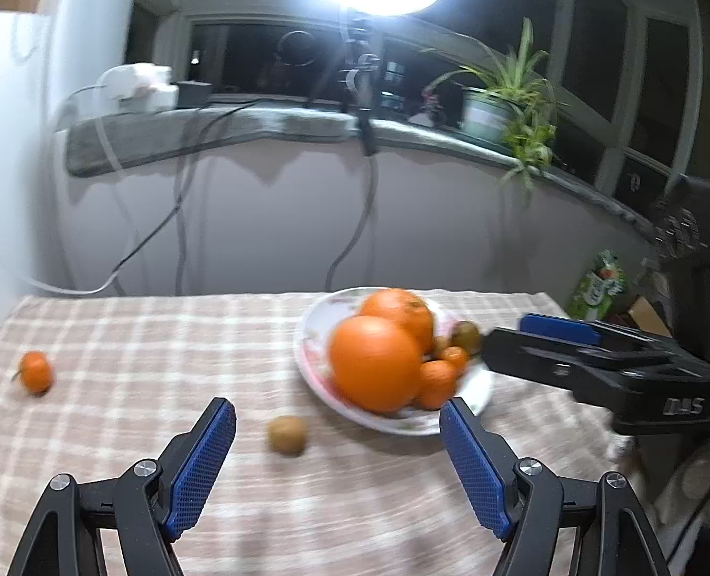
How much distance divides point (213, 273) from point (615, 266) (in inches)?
37.57

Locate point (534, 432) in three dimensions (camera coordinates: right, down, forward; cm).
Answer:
(17.6, 13.5, 25.7)

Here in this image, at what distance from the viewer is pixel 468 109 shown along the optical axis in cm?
55.7

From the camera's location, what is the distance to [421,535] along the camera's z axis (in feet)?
0.546

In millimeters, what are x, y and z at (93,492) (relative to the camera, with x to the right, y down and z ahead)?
(-71, 54, 53)

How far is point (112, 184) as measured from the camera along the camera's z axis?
0.363 meters

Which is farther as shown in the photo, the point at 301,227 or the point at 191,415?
the point at 301,227

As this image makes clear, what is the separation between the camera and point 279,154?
42.4 cm

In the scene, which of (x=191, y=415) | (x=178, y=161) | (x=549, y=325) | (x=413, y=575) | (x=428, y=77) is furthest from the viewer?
(x=428, y=77)

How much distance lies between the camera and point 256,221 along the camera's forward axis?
0.471 meters

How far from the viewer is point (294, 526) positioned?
0.531ft

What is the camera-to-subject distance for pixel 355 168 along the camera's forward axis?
1.521 feet

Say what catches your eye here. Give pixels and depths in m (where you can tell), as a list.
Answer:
- green packet (598,287): 0.708 m
- white floral plate (471,395)
- checked tablecloth (133,334): 0.265 m
- small mandarin (35,371)
- potted plant (503,102): 0.494 m
- loose kiwi (287,435): 0.200 m

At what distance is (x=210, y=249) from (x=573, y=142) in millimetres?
1886

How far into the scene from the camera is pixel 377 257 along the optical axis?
1.861ft

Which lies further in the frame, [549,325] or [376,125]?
[376,125]

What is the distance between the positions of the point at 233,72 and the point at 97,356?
3.686ft

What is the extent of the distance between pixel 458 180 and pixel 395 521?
1.655 feet
